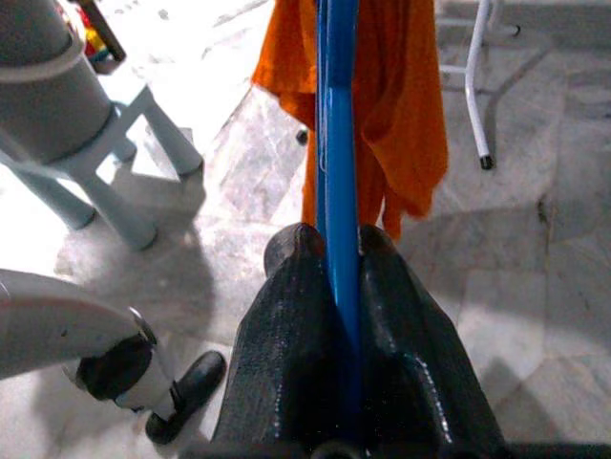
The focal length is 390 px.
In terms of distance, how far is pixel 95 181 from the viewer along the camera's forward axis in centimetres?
85.5

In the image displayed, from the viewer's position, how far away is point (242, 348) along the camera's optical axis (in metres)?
0.06

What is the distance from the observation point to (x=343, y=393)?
0.06 m

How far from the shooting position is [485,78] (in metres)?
1.05

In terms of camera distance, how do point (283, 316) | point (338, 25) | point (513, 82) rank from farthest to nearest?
1. point (513, 82)
2. point (338, 25)
3. point (283, 316)

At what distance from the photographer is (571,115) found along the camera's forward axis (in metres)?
0.94

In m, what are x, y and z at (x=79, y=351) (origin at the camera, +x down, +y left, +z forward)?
(0.126, 0.224, 0.385)

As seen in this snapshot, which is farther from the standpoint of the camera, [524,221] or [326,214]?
[524,221]

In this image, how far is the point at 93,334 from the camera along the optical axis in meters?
0.39

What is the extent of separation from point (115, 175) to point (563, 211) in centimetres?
116.3

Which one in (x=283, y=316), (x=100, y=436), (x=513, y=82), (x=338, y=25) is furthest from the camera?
(x=513, y=82)

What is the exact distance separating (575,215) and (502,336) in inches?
12.69

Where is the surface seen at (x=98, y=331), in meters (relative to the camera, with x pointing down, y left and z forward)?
(0.110, 0.211, 0.398)

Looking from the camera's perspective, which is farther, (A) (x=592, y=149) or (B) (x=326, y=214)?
(A) (x=592, y=149)

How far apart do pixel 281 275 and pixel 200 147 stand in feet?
3.75

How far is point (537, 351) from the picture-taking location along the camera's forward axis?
695mm

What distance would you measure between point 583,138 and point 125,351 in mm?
1033

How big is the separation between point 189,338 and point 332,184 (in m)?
0.82

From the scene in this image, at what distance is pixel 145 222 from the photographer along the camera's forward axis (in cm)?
97.3

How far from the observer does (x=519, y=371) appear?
0.68m

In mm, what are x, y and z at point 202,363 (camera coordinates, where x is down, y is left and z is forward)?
(273, 200, 762)

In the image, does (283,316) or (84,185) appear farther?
(84,185)

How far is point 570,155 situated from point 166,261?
979mm
